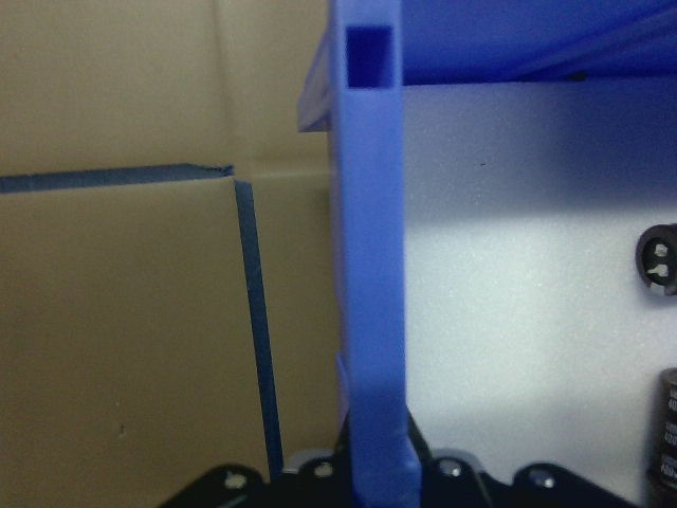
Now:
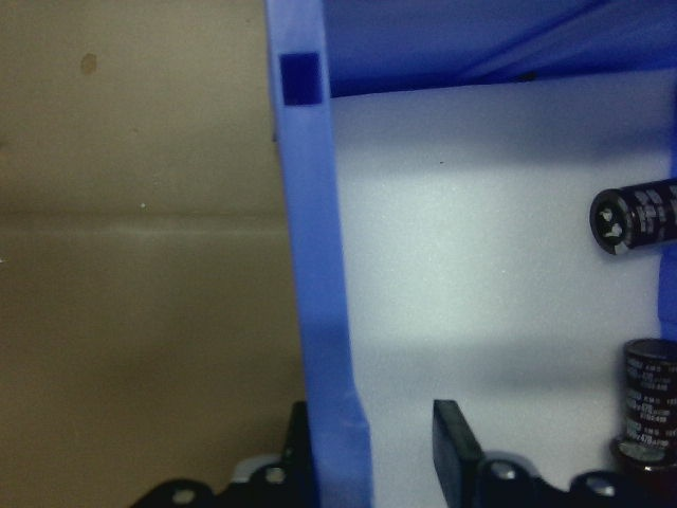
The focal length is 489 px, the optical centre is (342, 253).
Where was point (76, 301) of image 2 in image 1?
out of view
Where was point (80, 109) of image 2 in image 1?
out of view
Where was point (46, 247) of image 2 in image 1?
out of view
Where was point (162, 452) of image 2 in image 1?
out of view
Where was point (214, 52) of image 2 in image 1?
out of view
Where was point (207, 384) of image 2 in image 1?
out of view
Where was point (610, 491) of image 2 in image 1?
on the gripper
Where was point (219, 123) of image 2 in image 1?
out of view
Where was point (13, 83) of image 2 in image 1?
out of view
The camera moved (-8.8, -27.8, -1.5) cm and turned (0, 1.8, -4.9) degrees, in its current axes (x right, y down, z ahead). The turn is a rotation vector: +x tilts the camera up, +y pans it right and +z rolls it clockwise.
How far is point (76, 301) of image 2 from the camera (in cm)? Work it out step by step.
Same point in image 1: out of view, so can't triangulate
Depth by eye: about 24.4 cm
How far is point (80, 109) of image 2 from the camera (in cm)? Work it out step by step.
Same point in image 1: out of view, so can't triangulate
Depth by eye: about 23.0 cm
